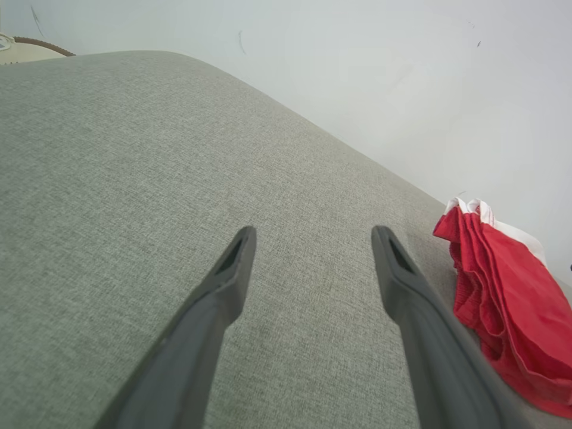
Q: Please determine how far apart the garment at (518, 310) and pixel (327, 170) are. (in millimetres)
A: 204
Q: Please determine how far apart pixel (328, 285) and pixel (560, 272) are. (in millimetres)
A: 772
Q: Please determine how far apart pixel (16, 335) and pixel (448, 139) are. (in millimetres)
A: 640
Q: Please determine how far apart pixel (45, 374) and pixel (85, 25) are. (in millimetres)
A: 720
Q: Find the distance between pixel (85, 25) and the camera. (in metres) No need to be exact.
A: 0.59
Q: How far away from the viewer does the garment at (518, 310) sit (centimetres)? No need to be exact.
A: 20
